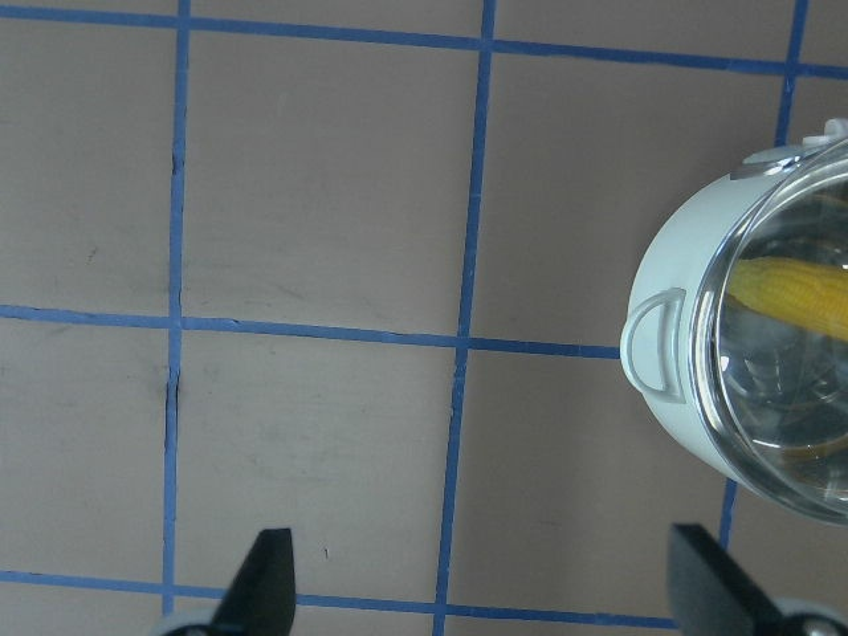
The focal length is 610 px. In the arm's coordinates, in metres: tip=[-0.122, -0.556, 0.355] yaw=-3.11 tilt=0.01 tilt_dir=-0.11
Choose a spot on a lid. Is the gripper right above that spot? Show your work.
Lid: at (770, 338)
Going straight down, the gripper lands at: (447, 345)
Offset right in the picture ≈ 0.244 m
Offset up in the picture ≈ 0.011 m
Picture right, in the arm's axes = (cos(yaw), sin(yaw)) = (cos(-3.11), sin(-3.11)) = (-1.000, -0.032)
Picture up, in the arm's axes = (-sin(yaw), cos(yaw)) = (0.032, -1.000)
Move = offset right × picture right + offset up × picture up = 0.244 × (-1.000, -0.032) + 0.011 × (0.032, -1.000) = (-0.244, -0.019) m
Target = tip + move = (-0.122, -0.556) + (-0.244, -0.019) = (-0.366, -0.575) m
Distance to move = √((-0.244)² + (-0.019)²) = 0.245 m
Lined up (within 0.02 m)? 0.245 ≥ 0.02, so no
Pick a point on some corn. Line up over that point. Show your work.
Corn: at (796, 292)
Going straight down, the gripper lands at: (447, 345)
Offset right in the picture ≈ 0.234 m
Offset up in the picture ≈ 0.049 m
Picture right, in the arm's axes = (cos(yaw), sin(yaw)) = (cos(-3.11), sin(-3.11)) = (-1.000, -0.032)
Picture up, in the arm's axes = (-sin(yaw), cos(yaw)) = (0.032, -1.000)
Move = offset right × picture right + offset up × picture up = 0.234 × (-1.000, -0.032) + 0.049 × (0.032, -1.000) = (-0.232, -0.056) m
Target = tip + move = (-0.122, -0.556) + (-0.232, -0.056) = (-0.354, -0.612) m
Distance to move = √((-0.232)² + (-0.056)²) = 0.239 m
Already lined up (within 0.02 m)? 0.239 ≥ 0.02, so no
